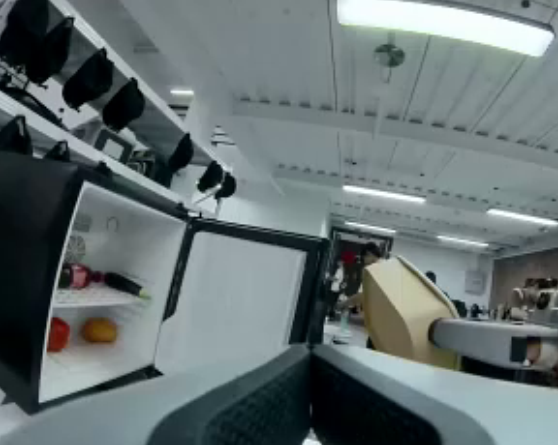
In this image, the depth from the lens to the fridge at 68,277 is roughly 60.7 cm.
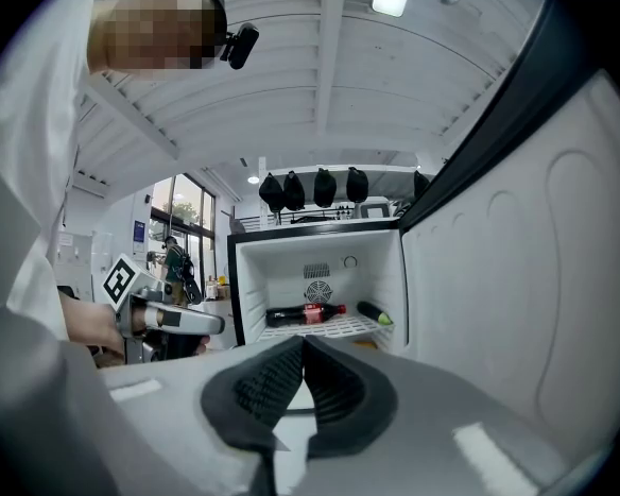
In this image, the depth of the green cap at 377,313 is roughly 41.4 cm.
